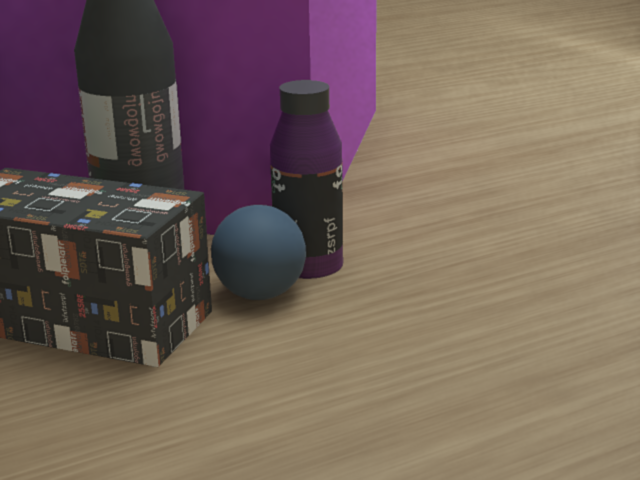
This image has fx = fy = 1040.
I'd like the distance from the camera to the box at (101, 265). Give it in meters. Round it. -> 0.54 metres
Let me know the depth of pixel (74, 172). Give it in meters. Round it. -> 0.72 metres
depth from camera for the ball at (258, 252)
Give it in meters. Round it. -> 0.59 metres
